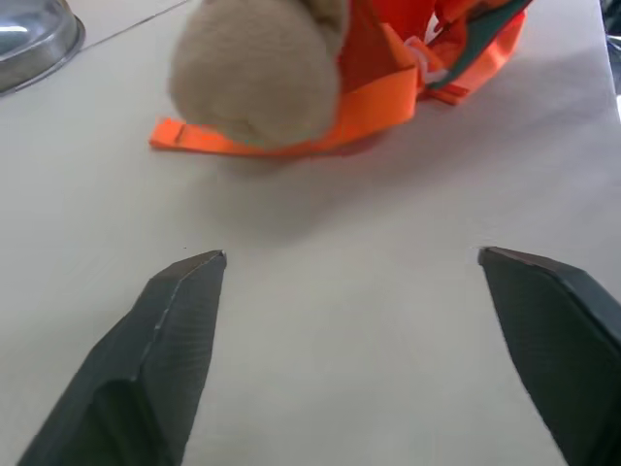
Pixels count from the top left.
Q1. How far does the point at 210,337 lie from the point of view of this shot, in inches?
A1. About 3.4 inches.

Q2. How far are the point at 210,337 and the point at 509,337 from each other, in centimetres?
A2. They're about 6.9 centimetres apart.

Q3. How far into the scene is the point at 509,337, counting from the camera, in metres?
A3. The depth is 0.088 metres.

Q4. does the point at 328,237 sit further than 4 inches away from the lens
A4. Yes

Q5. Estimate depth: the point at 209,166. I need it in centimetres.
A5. 22.5 centimetres, roughly.

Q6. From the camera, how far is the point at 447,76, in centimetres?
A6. That's 21.7 centimetres.

